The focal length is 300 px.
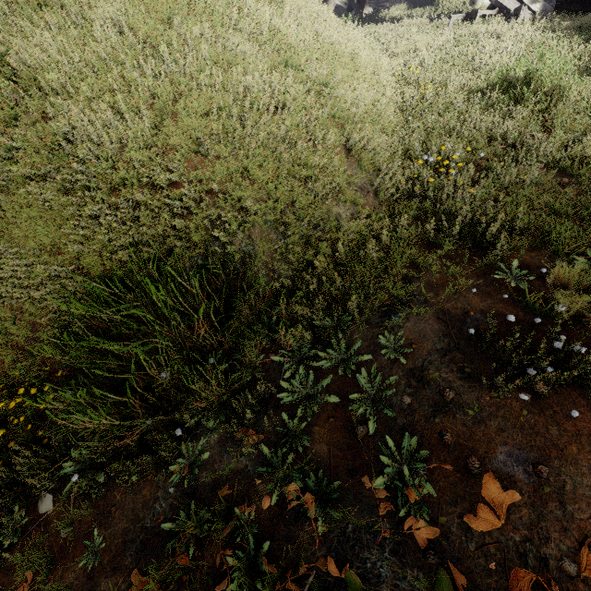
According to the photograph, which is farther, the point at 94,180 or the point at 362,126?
the point at 362,126

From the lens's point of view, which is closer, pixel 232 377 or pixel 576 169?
pixel 232 377

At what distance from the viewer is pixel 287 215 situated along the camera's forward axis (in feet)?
7.61

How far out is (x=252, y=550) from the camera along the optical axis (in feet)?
4.38

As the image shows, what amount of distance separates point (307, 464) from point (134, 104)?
2.80m

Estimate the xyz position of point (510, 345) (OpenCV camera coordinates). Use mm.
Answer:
(1233, 289, 1697)

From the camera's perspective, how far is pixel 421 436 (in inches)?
58.9

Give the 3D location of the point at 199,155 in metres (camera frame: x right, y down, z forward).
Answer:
(-0.77, -1.12, 2.37)

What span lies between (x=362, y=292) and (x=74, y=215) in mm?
2358

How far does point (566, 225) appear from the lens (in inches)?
81.3

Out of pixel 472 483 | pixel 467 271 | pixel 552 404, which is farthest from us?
pixel 467 271

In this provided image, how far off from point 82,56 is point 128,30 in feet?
1.47

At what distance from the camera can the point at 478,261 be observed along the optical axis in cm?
209

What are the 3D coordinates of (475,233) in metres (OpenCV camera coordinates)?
(1.40, -0.49, 2.31)

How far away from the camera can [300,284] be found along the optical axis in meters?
2.43

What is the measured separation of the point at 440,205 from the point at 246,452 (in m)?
2.55

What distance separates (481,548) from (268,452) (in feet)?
3.27

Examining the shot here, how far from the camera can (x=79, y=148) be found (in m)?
2.33

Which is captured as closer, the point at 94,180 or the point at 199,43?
the point at 94,180

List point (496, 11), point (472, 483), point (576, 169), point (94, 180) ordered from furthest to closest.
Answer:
point (496, 11), point (576, 169), point (94, 180), point (472, 483)

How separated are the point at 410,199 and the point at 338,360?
1875 millimetres

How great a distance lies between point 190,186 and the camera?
2.30 metres

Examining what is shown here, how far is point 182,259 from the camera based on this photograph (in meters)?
2.37
